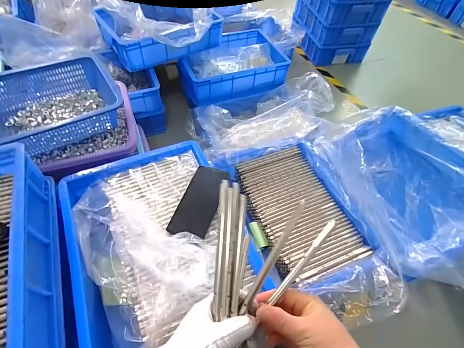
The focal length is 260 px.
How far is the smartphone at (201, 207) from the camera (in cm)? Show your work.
Opposite edges: (206, 166), (175, 234)
Physical span across the line of sight: about 15.4 cm
Apparent span = sqrt((206 - 175)^2 + (234 - 166)^2) = 75 px
Distance from the camera = focal length * physical span / apparent span = 260 * 15.4 / 75 = 53.4 cm
